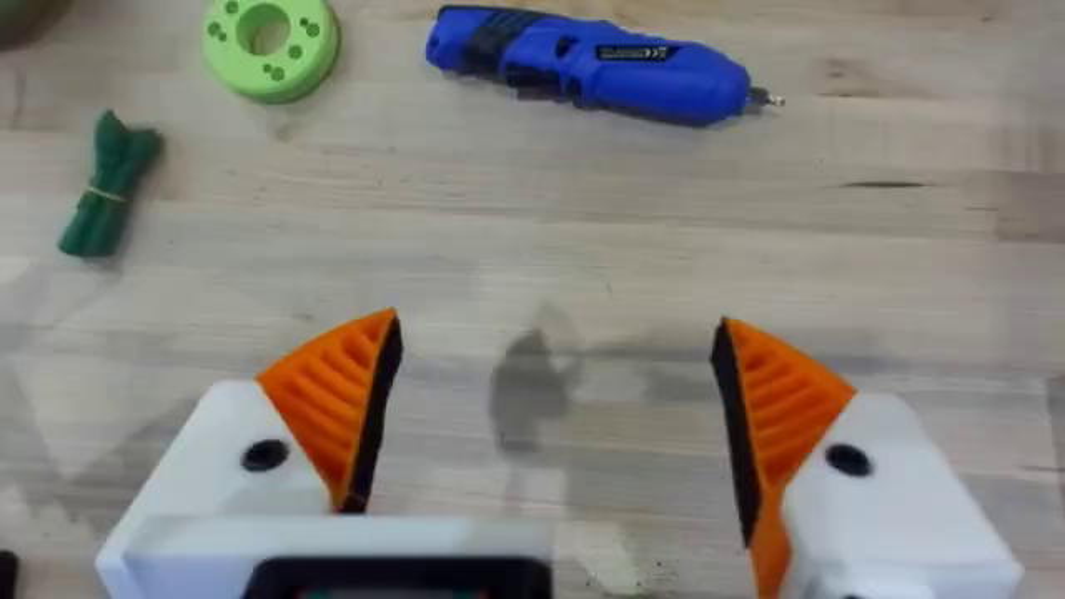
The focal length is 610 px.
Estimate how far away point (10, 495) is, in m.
0.412
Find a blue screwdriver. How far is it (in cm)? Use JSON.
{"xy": [581, 62], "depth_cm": 37.0}
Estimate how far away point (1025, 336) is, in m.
0.376
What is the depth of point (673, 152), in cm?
40.4
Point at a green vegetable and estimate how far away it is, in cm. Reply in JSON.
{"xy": [108, 183], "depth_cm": 40.9}
